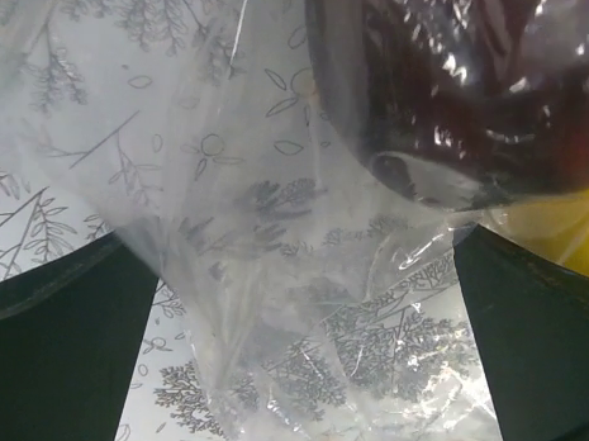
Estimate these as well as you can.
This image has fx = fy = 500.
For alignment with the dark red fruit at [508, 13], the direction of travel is right.
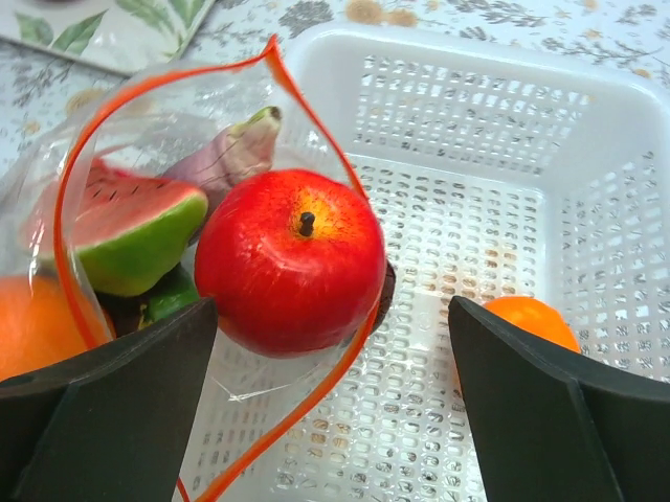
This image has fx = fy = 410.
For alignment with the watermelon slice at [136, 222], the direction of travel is left.
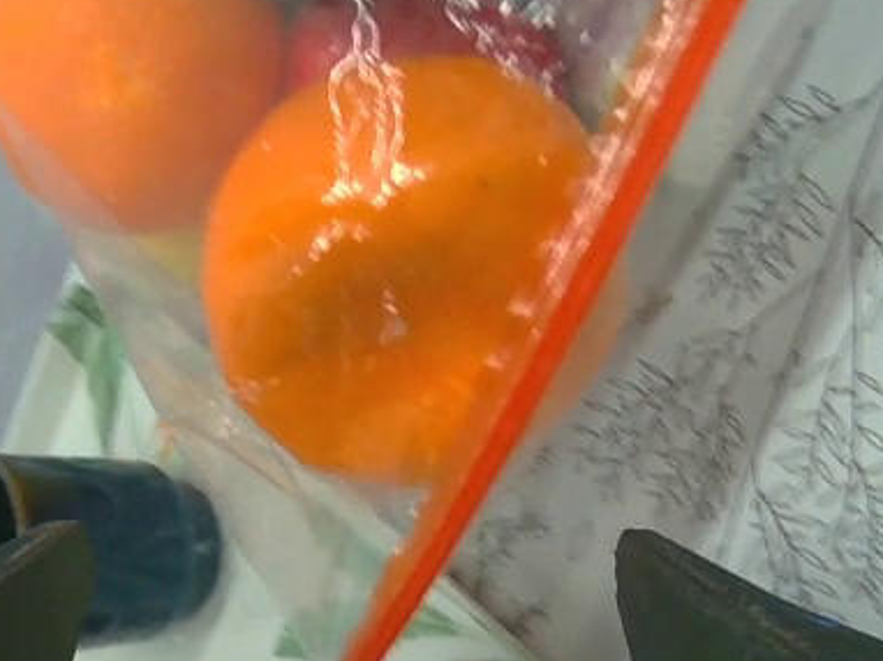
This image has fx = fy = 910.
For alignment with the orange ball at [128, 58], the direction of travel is left.
